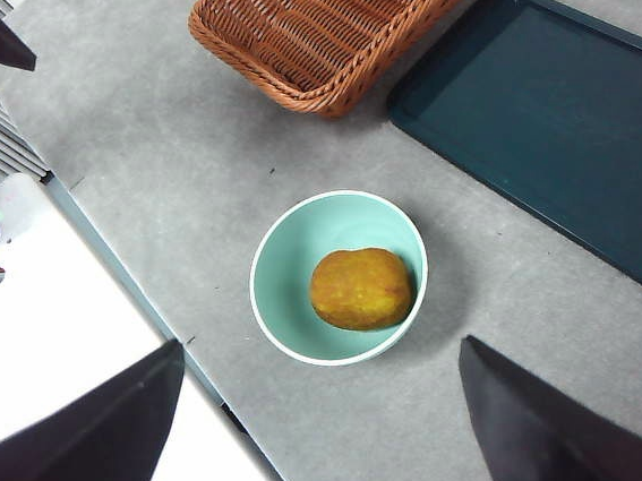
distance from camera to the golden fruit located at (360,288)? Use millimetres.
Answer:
The depth is 335 mm.
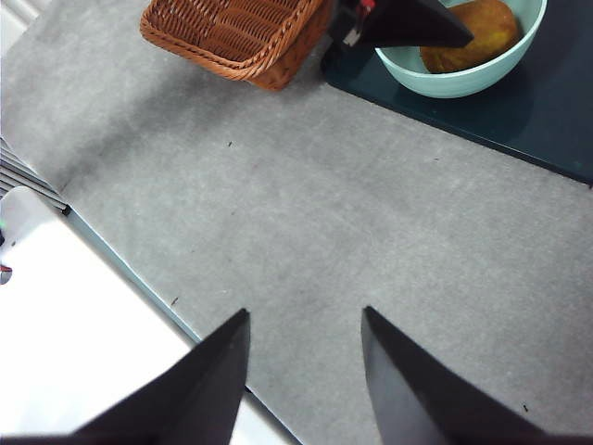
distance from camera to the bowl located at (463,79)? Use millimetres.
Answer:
The depth is 284 mm.
